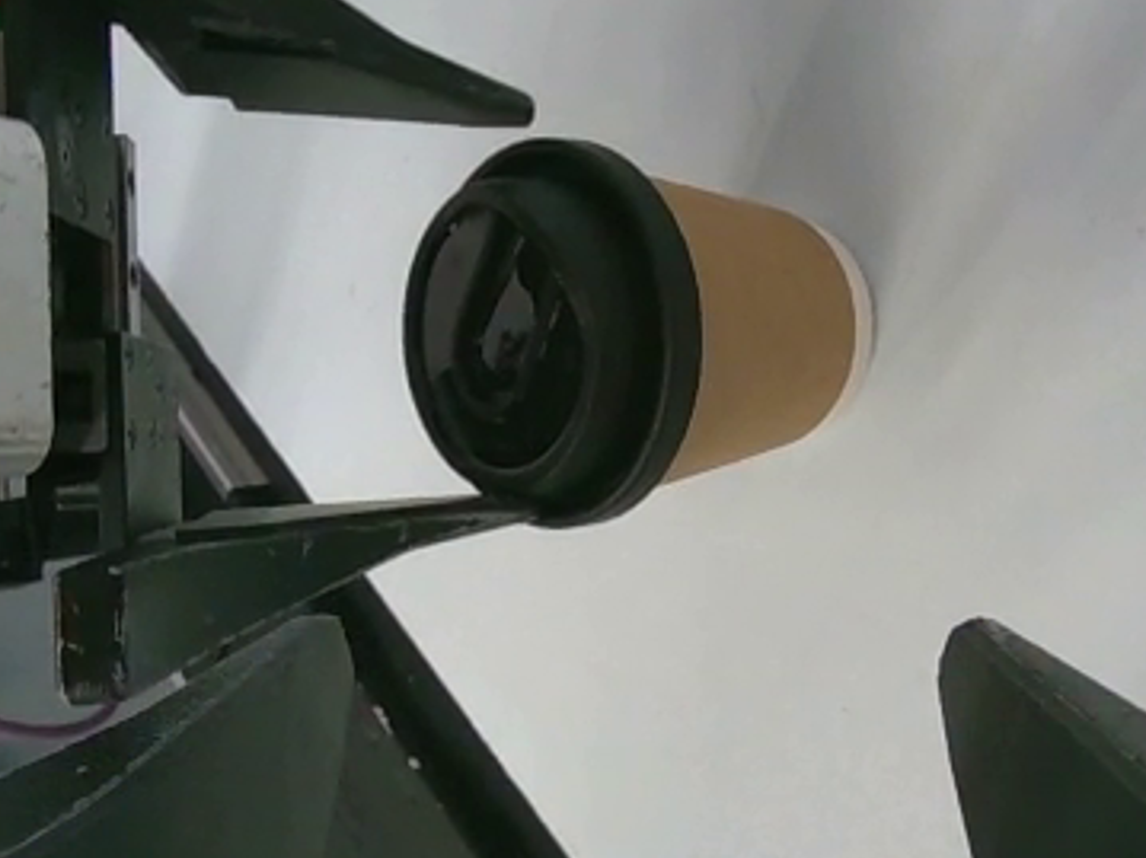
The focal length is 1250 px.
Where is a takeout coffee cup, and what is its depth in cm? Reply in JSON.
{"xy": [751, 333], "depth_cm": 28.0}
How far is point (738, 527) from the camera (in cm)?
37.2
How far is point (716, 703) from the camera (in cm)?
38.6
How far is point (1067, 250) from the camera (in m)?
0.290
